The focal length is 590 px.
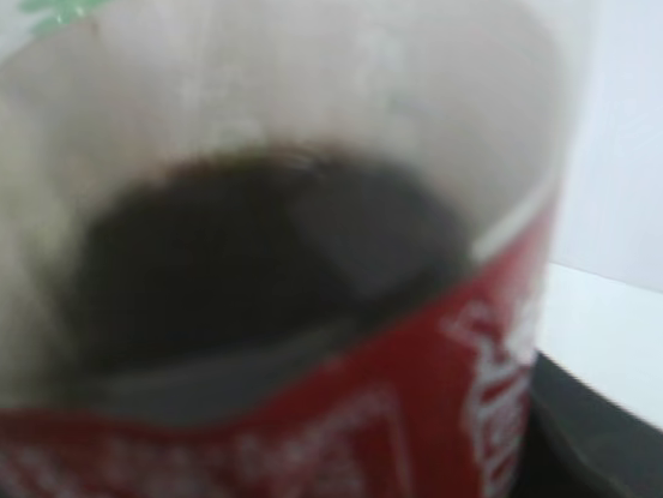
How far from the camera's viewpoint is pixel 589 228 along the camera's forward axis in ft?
1.33

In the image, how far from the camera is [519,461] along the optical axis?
0.244ft

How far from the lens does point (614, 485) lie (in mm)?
61

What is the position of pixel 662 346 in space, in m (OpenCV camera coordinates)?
(0.201, 0.059, 0.369)

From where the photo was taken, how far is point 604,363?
1.175 feet

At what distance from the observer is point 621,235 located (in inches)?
15.69

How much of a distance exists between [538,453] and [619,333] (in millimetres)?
345

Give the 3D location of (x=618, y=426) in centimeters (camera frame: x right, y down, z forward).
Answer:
(3.4, 2.1, 7.3)

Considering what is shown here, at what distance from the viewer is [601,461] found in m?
0.07

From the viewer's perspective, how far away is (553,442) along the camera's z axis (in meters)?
0.07

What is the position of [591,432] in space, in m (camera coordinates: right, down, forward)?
(0.031, 0.022, 0.073)

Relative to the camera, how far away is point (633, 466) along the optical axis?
65 millimetres

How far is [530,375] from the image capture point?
91mm
